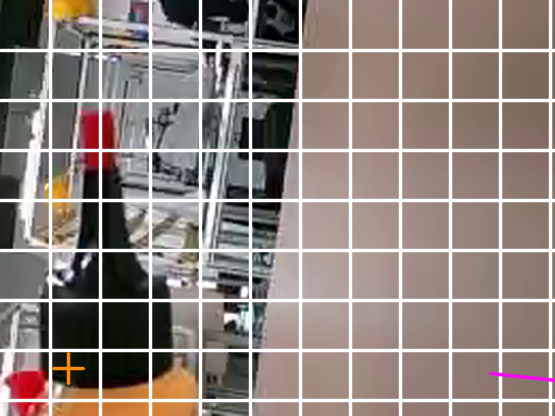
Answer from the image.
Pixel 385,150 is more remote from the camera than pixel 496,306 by 247 millimeters.
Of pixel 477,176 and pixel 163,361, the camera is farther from pixel 477,176.
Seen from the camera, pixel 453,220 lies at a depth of 437 millimeters.
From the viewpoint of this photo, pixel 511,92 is 381 millimeters away.
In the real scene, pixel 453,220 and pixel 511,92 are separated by 81 millimeters, point to point.
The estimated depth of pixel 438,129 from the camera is 484 millimeters.
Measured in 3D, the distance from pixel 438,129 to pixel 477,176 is 78 millimeters.
